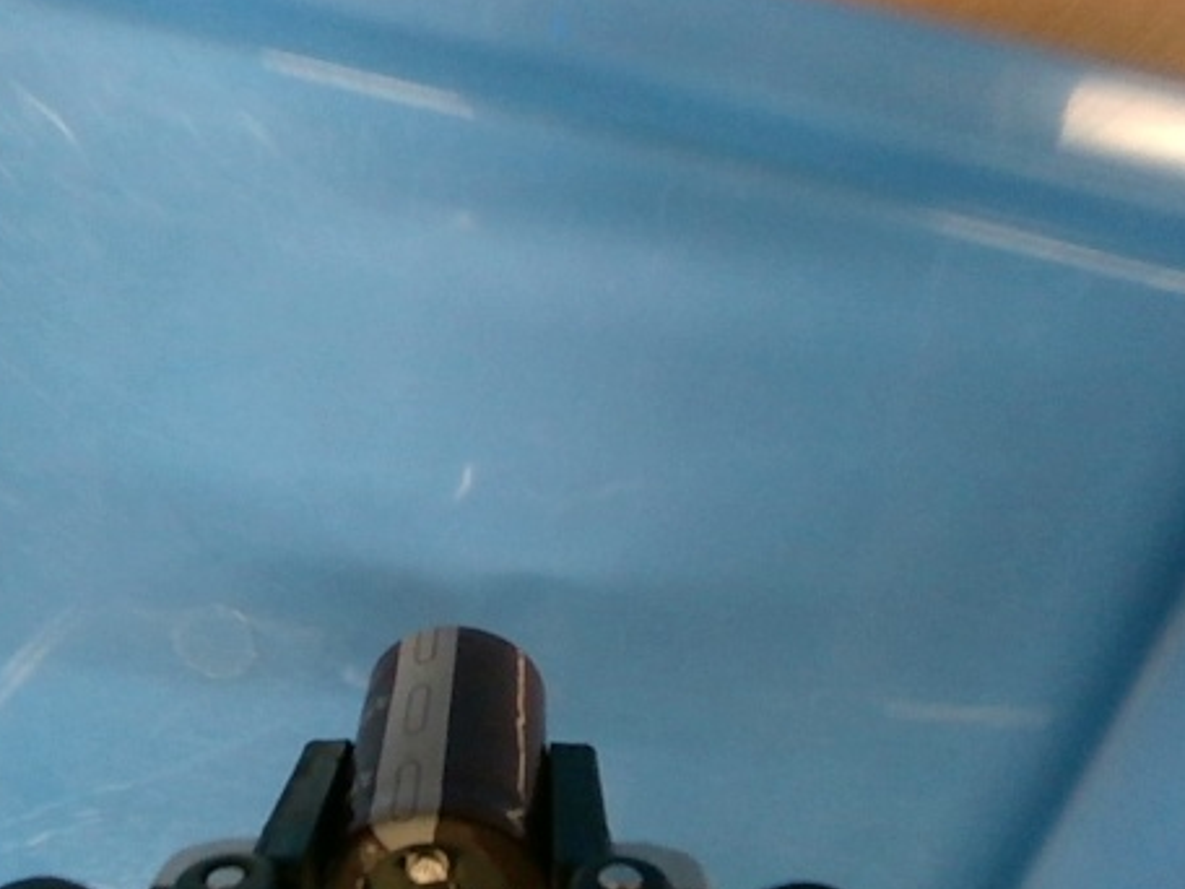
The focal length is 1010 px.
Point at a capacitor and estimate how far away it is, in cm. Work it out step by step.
Pixel: (440, 877)
Edge pixels: (352, 798), (534, 798)
Size in pixels = 534 - 352 = 182 px
True size ~ 2.5 cm
Depth = focal length * true size / size in pixels = 1010 * 2.5 / 182 = 13.9 cm
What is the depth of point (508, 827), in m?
0.13
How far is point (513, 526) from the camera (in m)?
0.18
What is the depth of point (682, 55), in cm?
13.3
